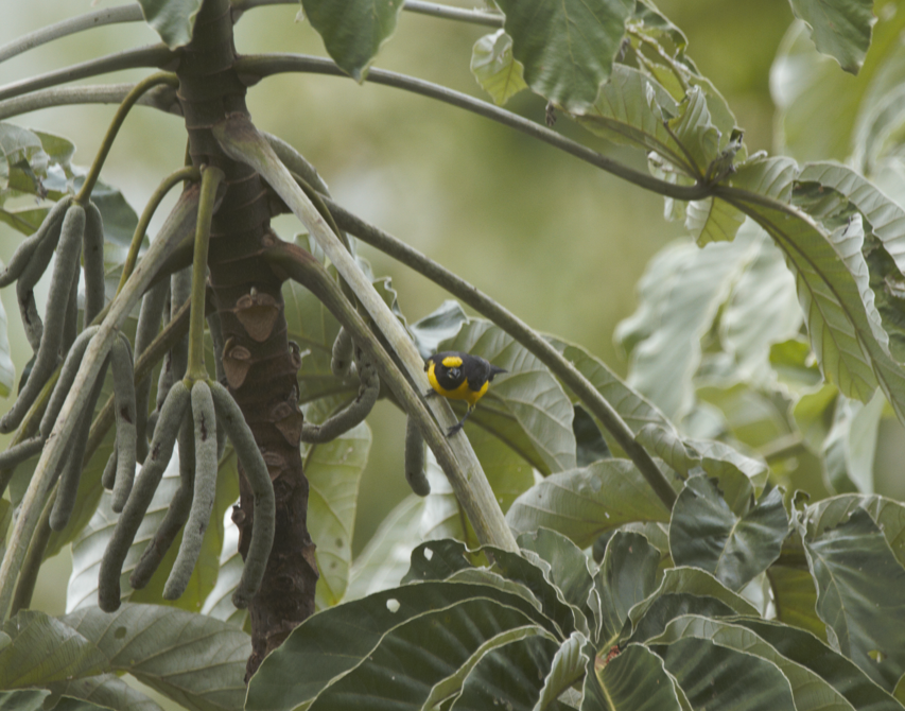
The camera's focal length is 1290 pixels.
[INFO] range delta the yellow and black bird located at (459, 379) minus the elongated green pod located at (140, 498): 233 millimetres.
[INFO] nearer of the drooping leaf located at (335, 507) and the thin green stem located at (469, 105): The thin green stem.
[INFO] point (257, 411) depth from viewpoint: 905 millimetres.
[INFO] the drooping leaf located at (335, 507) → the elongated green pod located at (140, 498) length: 384 millimetres.
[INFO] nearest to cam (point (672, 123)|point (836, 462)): Point (672, 123).
